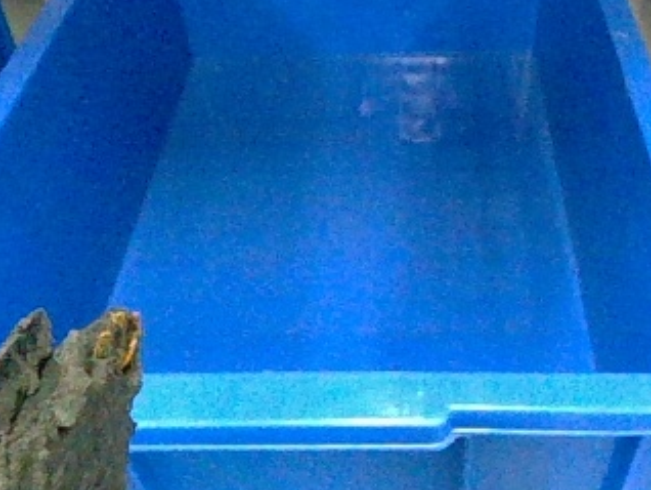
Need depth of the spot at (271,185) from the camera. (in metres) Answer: 0.641 metres
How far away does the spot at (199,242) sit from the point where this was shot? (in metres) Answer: 0.601 metres
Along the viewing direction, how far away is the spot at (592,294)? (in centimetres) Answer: 49.9 centimetres
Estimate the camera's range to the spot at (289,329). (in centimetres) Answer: 53.9 centimetres
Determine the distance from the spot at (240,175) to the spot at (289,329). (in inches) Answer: 6.4 inches
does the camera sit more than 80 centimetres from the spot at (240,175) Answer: no
